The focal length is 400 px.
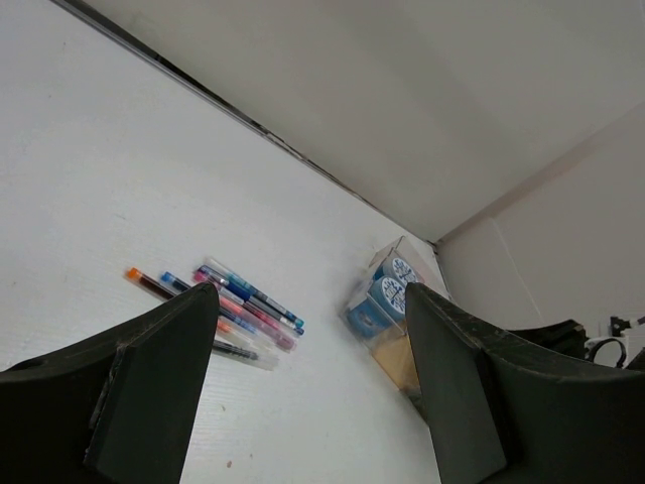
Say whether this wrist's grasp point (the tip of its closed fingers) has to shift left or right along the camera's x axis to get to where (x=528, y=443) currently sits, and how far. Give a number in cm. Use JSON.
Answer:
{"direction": "right", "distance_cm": 3.8}

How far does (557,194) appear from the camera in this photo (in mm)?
869

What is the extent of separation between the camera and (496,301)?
0.889 metres

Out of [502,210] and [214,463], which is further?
[502,210]

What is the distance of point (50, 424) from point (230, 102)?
66.9 centimetres

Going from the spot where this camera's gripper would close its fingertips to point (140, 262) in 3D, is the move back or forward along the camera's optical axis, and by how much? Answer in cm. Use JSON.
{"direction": "forward", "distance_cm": 22.3}

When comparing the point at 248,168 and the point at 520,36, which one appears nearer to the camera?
the point at 248,168

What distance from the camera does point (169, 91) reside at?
55.0 centimetres

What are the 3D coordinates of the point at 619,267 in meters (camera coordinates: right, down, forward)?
(0.551, 0.037, 0.731)

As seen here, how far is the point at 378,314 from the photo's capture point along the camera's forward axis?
21.34 inches

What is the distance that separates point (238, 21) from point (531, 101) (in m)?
0.553

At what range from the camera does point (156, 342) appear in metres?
0.096

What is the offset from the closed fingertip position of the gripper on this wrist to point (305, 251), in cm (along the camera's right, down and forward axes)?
(-2.3, -1.1, 43.0)

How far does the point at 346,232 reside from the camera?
2.302 ft

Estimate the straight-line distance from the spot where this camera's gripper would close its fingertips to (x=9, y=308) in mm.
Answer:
255

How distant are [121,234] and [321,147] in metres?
0.465

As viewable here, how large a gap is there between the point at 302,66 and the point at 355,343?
43.7 cm

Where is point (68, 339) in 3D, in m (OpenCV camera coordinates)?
(-0.194, 0.069, 0.294)

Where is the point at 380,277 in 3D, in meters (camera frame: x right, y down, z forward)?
(0.082, 0.044, 0.586)

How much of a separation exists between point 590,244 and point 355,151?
1.662 ft

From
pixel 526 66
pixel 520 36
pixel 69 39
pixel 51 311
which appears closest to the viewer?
pixel 51 311

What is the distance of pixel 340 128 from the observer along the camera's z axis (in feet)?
2.401

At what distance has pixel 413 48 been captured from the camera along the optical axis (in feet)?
2.073

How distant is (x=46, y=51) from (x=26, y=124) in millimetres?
121

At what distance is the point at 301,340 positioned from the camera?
478mm

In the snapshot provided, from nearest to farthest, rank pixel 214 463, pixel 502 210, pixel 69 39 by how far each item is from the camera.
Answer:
pixel 214 463
pixel 69 39
pixel 502 210
